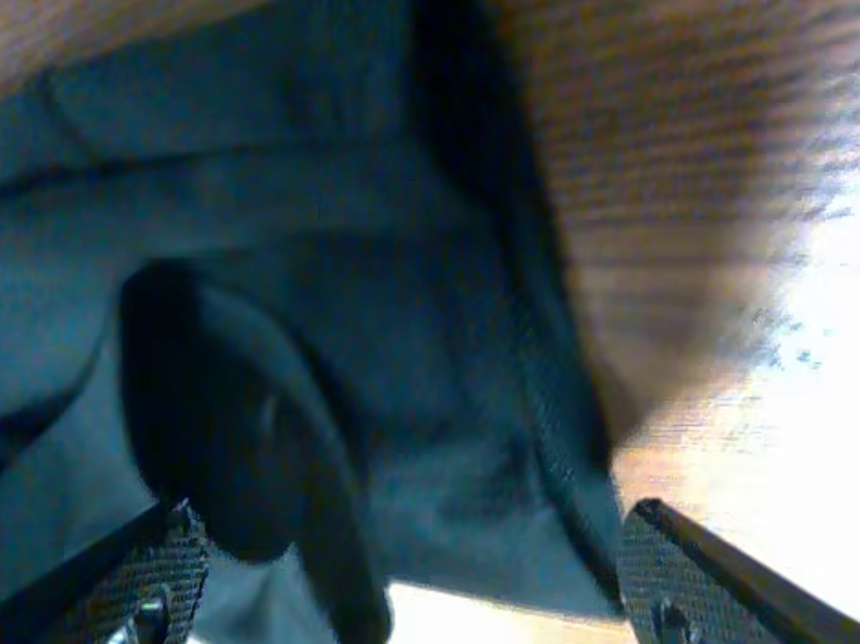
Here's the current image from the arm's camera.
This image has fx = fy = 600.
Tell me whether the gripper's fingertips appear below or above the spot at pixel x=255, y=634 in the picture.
above
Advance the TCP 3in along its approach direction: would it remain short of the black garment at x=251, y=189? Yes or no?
no
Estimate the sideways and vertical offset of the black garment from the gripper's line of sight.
1.1in to the left; 1.9in up
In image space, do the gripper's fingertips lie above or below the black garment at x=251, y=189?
below
